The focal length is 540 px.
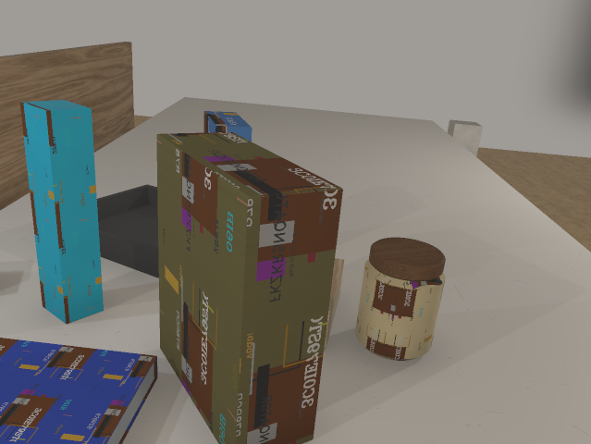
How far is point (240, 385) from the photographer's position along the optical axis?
0.336m

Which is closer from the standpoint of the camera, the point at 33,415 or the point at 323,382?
the point at 33,415

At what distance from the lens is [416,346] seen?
48.7cm

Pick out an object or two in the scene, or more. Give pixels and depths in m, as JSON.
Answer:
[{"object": "jar", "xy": [400, 298], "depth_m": 0.467}, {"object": "box", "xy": [64, 206], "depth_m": 0.476}]

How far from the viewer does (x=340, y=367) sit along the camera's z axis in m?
0.479

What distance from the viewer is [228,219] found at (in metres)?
0.318

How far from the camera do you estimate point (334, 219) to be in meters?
0.329

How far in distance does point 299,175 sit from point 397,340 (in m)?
0.215

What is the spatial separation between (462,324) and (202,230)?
1.102ft

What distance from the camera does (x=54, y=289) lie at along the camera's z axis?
1.669 feet

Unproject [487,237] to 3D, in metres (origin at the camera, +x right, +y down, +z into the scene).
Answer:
(0.298, 0.024, 0.828)

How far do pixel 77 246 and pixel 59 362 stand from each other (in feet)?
0.379

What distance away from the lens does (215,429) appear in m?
0.382

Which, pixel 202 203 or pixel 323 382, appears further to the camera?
pixel 323 382

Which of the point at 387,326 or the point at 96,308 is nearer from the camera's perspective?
the point at 387,326

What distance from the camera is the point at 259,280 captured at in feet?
1.035

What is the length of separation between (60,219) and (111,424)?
19.6 cm

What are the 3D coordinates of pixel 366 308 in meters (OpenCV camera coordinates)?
(0.066, 0.080, 0.493)
